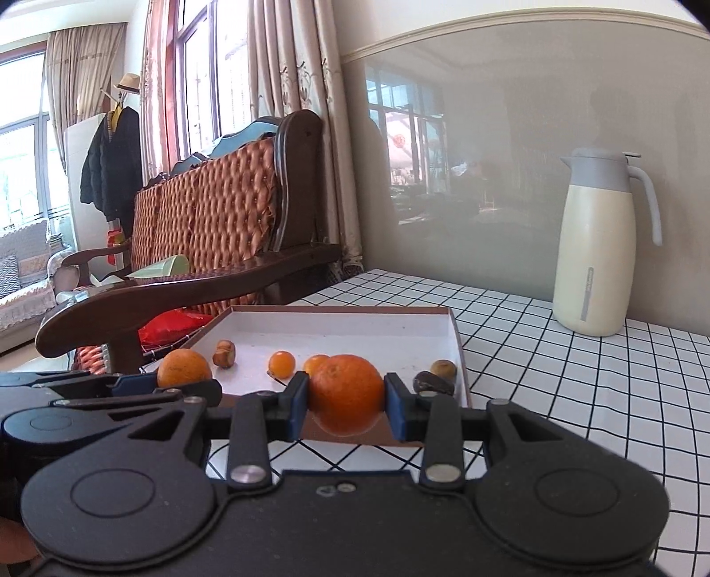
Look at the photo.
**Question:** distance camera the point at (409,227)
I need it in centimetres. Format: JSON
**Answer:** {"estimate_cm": 72.7}

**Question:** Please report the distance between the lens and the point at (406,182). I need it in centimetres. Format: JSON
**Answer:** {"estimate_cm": 69.5}

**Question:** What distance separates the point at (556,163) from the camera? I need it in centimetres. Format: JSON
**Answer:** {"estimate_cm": 46.4}

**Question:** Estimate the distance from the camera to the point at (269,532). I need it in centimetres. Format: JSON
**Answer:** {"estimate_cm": 4.2}

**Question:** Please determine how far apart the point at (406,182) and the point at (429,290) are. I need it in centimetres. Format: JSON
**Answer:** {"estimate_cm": 25.3}

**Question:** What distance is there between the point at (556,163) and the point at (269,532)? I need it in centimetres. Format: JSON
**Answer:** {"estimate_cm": 63.3}

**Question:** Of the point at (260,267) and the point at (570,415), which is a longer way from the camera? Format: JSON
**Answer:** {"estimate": "point at (260,267)"}

